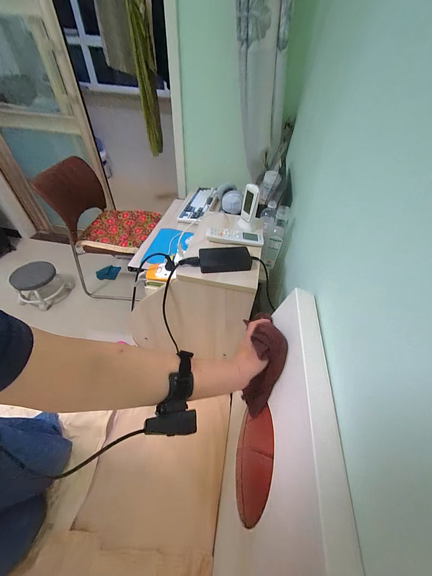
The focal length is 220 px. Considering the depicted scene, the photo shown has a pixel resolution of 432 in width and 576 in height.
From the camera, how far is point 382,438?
0.70 m

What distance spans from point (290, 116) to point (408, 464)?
5.104 ft

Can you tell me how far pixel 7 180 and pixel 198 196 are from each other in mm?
2049

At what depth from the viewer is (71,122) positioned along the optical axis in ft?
5.18

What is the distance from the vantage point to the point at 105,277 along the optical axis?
6.186 feet

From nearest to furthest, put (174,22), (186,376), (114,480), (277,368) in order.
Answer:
(186,376), (277,368), (114,480), (174,22)

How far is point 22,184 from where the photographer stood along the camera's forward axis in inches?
80.88

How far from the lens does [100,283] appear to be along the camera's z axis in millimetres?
1837

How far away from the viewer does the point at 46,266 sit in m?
1.68

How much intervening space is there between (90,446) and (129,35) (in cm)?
253.1

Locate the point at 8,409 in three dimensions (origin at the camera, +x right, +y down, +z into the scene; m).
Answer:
(-0.614, 0.359, 0.660)

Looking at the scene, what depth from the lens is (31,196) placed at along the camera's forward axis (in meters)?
2.09

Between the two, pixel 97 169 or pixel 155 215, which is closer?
pixel 155 215

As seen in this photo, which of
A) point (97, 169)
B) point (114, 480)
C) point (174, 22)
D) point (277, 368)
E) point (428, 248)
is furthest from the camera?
point (97, 169)

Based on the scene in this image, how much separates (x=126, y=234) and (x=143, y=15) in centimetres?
171.1

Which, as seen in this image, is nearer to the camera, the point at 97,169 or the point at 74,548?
the point at 74,548

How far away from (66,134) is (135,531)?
2262 millimetres

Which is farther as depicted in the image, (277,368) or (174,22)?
(174,22)

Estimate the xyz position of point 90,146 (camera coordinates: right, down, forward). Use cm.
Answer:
(-94.9, -107.7, 169.2)

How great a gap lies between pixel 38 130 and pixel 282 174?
1921mm

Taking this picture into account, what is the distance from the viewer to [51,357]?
0.25 m

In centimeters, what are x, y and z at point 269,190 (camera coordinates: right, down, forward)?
(30.3, -55.6, 126.9)

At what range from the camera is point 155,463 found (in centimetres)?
67.8
